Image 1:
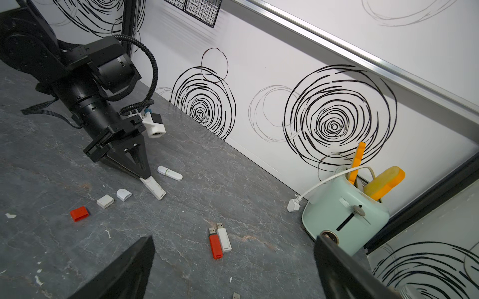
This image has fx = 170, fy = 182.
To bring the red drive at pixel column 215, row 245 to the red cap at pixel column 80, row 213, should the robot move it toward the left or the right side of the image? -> left
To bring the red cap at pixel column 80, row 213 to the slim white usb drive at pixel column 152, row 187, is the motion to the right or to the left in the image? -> right
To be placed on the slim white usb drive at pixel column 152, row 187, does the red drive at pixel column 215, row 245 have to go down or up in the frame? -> up
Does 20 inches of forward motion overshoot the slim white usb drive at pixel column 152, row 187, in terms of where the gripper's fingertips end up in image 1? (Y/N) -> Y
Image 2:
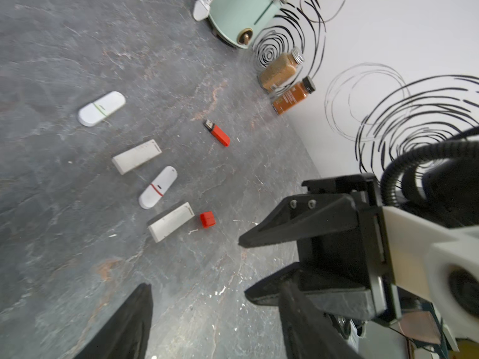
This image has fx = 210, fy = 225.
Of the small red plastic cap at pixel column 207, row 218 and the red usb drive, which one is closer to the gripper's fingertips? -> small red plastic cap
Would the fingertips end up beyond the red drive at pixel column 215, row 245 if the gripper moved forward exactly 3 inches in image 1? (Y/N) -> N
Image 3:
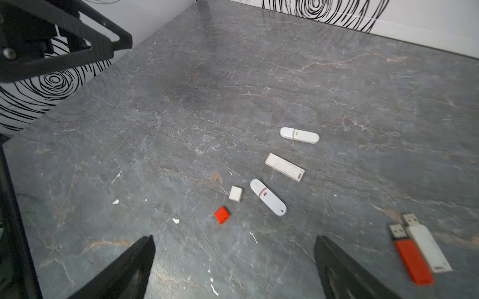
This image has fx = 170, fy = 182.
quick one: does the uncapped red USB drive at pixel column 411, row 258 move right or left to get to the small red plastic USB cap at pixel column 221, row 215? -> left
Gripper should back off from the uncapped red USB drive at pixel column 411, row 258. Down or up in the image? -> up
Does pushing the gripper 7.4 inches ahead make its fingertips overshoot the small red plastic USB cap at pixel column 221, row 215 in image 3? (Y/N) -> Y
